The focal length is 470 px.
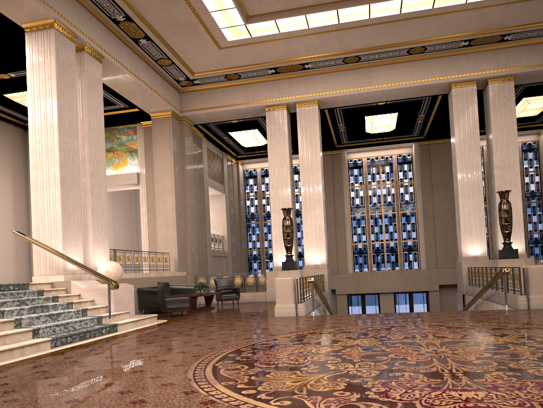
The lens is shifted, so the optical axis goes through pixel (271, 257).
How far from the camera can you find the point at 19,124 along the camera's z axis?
16.0 metres

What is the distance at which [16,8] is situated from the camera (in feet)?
30.1

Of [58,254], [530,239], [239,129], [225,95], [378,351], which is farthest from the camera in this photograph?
[530,239]

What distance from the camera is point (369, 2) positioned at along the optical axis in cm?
1132

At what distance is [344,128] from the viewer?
18.7m

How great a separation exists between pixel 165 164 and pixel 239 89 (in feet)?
11.4

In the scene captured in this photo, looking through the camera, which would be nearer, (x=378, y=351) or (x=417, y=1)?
(x=378, y=351)

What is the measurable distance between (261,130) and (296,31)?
19.8ft

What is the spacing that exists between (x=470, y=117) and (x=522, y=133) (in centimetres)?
797

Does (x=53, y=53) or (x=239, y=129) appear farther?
(x=239, y=129)

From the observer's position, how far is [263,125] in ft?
58.4

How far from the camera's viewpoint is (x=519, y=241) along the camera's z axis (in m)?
13.6

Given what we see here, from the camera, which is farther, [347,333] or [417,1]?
[417,1]

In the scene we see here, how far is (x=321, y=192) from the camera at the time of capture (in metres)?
14.9

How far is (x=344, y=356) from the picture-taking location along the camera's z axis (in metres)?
5.04

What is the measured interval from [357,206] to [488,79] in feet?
29.0

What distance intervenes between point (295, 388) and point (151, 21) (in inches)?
431

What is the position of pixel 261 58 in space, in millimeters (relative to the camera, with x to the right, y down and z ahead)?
(-309, -5942, 13974)

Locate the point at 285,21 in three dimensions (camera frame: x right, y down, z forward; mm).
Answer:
(346, -6035, 11957)

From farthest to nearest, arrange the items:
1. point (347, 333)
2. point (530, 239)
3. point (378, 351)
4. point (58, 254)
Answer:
point (530, 239), point (58, 254), point (347, 333), point (378, 351)

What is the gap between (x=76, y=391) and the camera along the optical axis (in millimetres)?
4003

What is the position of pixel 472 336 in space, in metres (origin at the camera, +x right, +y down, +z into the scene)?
(2.56, 1.00, 5.97)

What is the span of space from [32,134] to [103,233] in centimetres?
258
